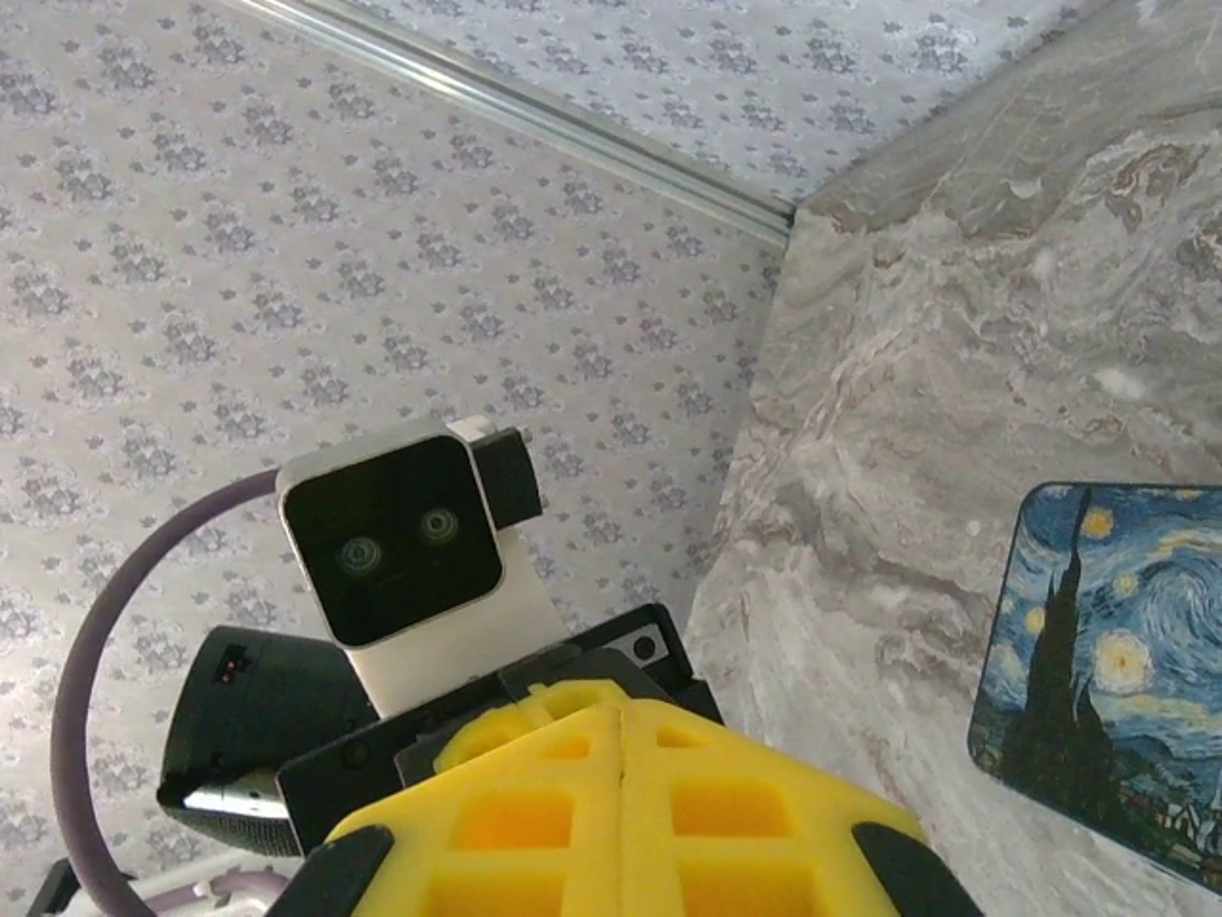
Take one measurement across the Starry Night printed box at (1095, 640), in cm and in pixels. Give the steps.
Real size ≈ 13.0 cm
Edge pixels: (1095, 484), (1095, 830)
Apparent size = 830 − 484 = 346 px
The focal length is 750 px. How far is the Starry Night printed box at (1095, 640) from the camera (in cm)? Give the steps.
Distance from the camera = focal length × real size / apparent size = 750 × 13.0 / 346 = 28.2 cm
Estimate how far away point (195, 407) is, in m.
0.718
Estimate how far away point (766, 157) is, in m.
0.805
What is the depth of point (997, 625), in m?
0.327
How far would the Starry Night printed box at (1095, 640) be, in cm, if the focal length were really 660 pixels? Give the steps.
Distance from the camera = focal length × real size / apparent size = 660 × 13.0 / 346 = 24.8 cm
